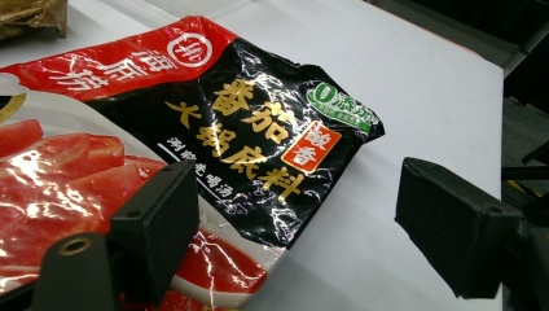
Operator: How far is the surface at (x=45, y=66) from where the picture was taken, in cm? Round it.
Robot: 12 cm
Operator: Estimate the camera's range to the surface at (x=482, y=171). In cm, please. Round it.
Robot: 20 cm
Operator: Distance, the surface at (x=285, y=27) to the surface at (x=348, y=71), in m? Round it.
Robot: 0.08 m
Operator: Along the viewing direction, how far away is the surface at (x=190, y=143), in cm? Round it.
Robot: 13 cm
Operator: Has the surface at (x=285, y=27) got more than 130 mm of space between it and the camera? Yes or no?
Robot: yes
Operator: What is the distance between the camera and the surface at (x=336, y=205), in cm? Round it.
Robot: 15 cm
